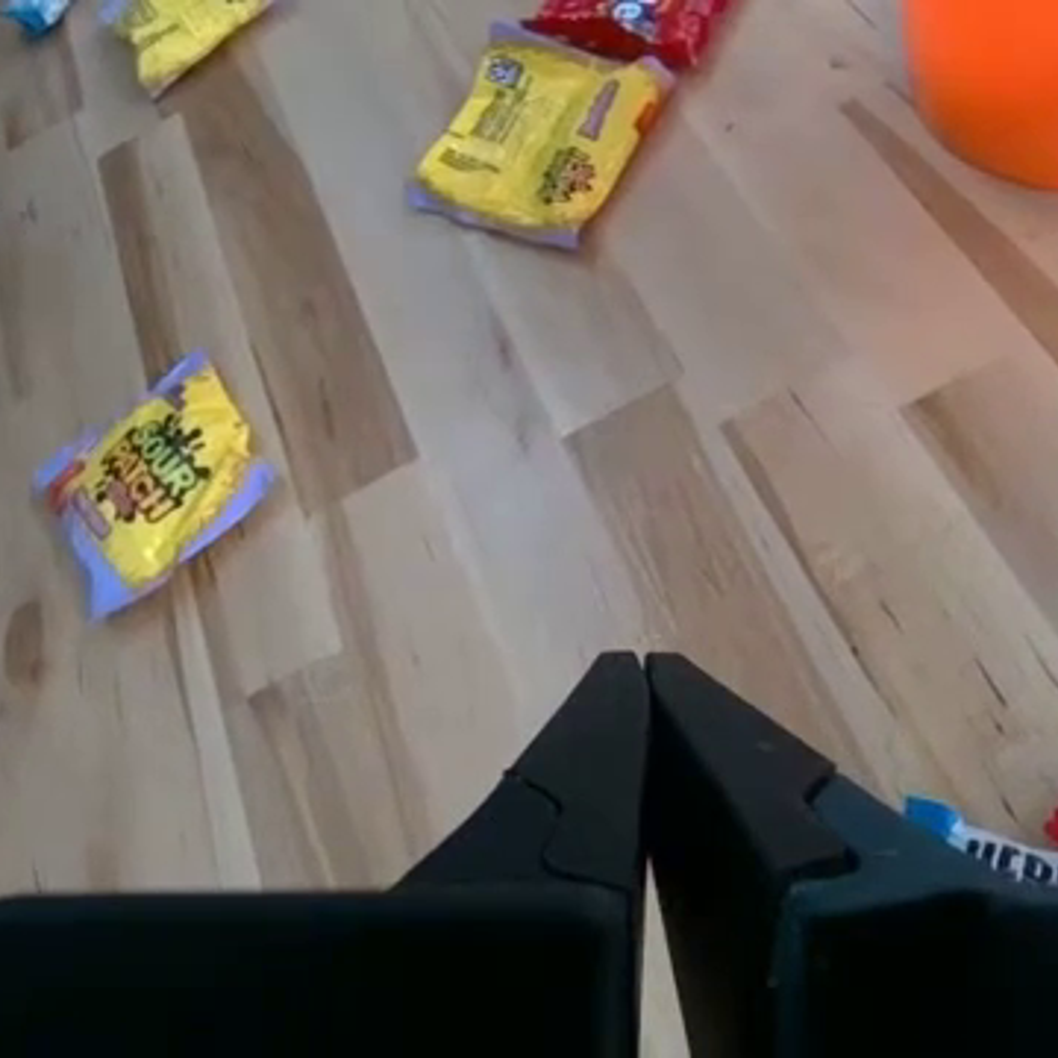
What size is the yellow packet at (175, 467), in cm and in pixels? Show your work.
Actual size ≈ 7.4 cm
Edge pixels: (72, 549), (243, 415)
Size in pixels = √((243 - 72)² + (549 - 415)²) = 217 px
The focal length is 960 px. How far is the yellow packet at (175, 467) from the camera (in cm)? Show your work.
Distance from the camera = focal length · actual size / size in pixels = 960 · 7.4 / 217 = 32.7 cm
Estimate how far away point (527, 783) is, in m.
0.073
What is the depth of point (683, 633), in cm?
26.5
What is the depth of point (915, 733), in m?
0.237
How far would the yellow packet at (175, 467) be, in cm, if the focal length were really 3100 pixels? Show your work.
Distance from the camera = focal length · actual size / size in pixels = 3100 · 7.4 / 217 = 105.7 cm
